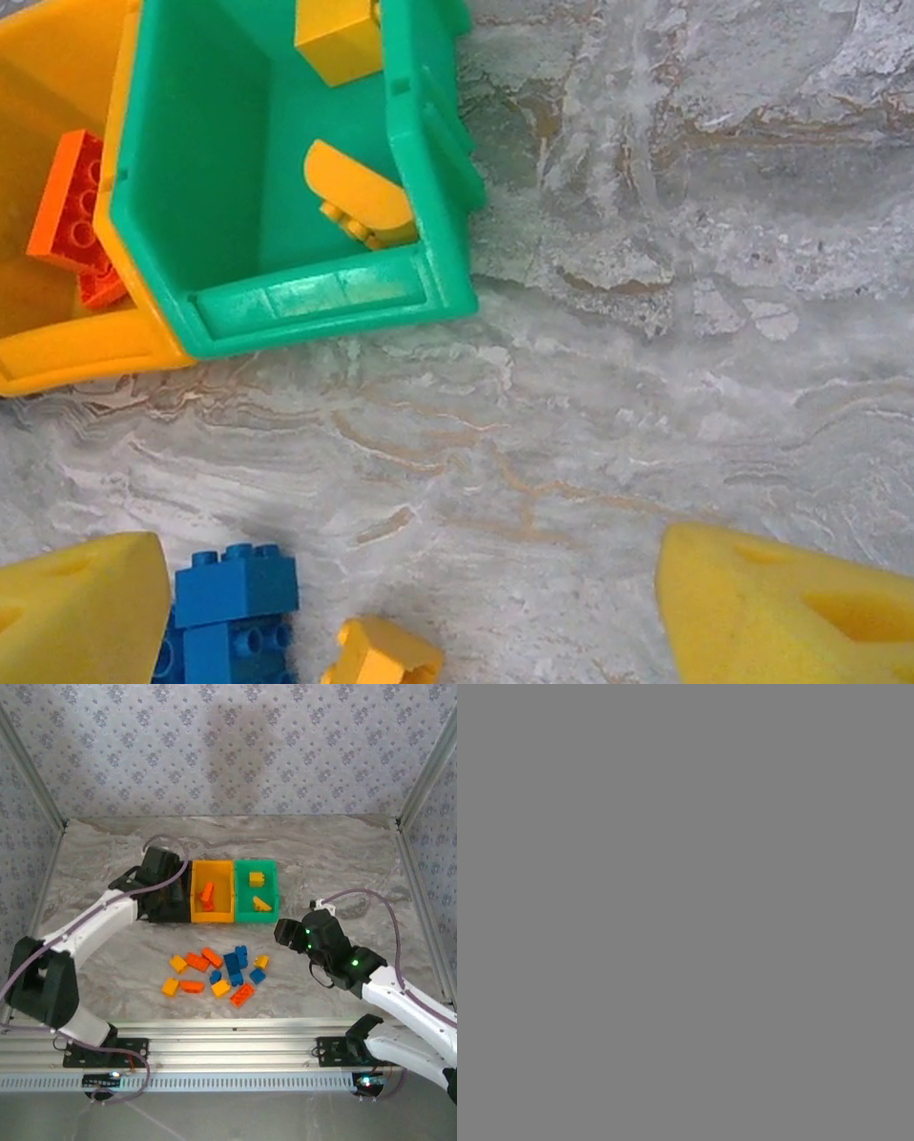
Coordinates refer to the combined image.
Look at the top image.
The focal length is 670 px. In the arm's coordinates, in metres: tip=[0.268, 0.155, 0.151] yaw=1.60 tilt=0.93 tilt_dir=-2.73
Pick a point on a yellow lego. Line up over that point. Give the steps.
Yellow lego: at (378, 674)
Spot straight below the gripper: (608, 570)
Gap right in the picture ≈ -0.064 m
Gap up in the picture ≈ -0.027 m
Picture right, in the arm's axes = (cos(yaw), sin(yaw)) = (cos(1.60), sin(1.60)) = (-0.029, 1.000)
Picture up, in the arm's axes = (-sin(yaw), cos(yaw)) = (-1.000, -0.029)
Move = gap right * picture right + gap up * picture up = -0.064 * (-0.029, 1.000) + (-0.027) * (-1.000, -0.029) = (0.029, -0.063) m
New position = tip + move = (0.268, 0.155) + (0.029, -0.063) = (0.297, 0.092) m
Distance to move = sqrt(0.029^2 + (-0.063)^2) = 0.069 m
Lined up to begin with (within 0.02 m)? 0.069 >= 0.02, so no
